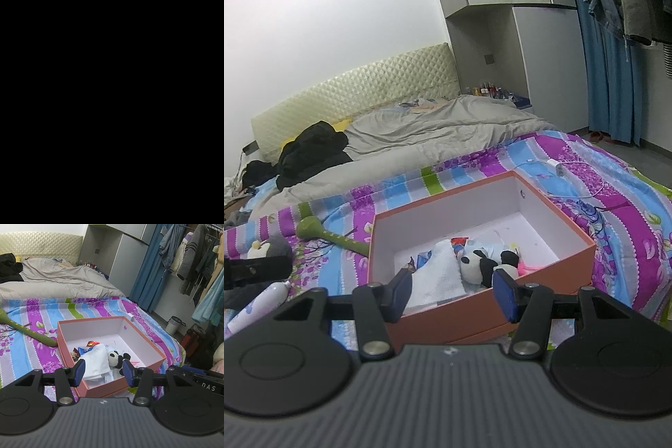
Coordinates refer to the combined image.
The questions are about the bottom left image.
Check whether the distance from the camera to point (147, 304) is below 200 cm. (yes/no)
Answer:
No.
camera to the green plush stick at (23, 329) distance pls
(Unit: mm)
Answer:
Around 501 mm.
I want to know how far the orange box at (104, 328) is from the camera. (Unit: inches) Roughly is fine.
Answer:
25 in.
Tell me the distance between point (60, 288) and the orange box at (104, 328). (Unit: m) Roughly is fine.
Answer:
Straight line: 0.44 m.
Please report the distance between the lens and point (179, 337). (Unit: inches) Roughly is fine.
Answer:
Its depth is about 84 in.
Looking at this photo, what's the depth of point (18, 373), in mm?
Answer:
Looks like 359 mm.
